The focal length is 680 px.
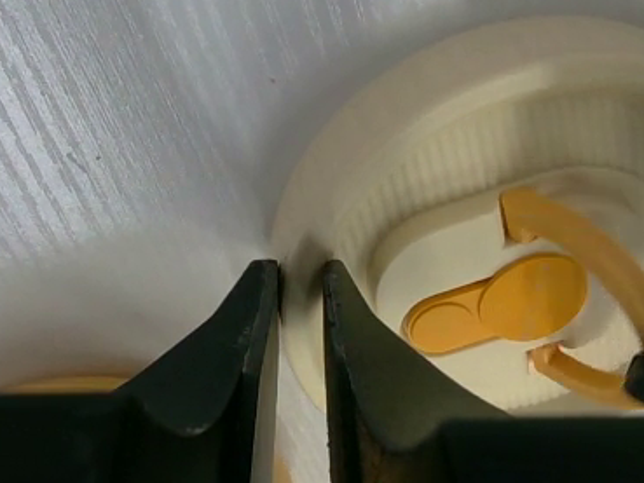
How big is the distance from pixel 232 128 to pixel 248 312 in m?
0.044

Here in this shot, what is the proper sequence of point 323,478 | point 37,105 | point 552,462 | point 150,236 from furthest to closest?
point 323,478 → point 150,236 → point 37,105 → point 552,462

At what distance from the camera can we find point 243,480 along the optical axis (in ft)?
0.217

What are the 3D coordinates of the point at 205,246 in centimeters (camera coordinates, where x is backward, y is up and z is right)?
(-15.3, -0.1, -2.6)

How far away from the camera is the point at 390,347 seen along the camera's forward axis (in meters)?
0.096

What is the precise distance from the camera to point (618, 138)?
0.456 ft

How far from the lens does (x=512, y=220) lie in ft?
0.460

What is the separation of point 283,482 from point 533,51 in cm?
13.7

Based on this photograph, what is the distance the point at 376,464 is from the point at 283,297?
0.323 feet

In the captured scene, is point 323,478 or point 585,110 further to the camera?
point 323,478

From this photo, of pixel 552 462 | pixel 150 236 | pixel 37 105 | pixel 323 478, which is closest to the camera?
pixel 552 462

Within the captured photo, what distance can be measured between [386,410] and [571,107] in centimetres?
8.5

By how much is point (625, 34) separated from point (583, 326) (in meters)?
0.069

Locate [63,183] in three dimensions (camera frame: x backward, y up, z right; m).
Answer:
(-0.139, 0.012, -0.054)

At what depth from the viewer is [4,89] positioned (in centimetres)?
12.5

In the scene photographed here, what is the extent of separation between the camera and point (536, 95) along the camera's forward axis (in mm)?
128

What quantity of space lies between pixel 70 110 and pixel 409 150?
0.066 metres

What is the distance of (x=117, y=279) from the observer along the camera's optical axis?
156 mm

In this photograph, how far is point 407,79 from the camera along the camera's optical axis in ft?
0.429

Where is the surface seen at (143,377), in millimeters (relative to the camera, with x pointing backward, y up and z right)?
(-85, -17, -22)

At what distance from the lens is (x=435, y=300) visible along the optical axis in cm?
14.9

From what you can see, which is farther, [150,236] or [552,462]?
[150,236]

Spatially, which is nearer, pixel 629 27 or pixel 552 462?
pixel 552 462
